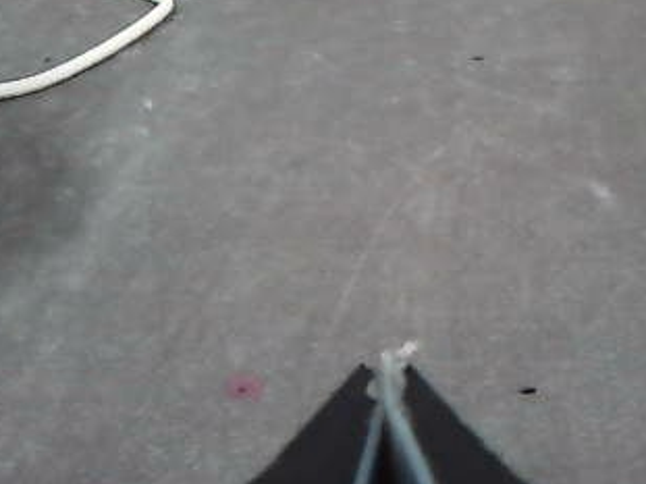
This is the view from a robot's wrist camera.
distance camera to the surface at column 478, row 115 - 43.1 cm
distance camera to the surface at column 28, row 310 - 33.1 cm
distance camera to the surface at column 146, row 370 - 30.4 cm
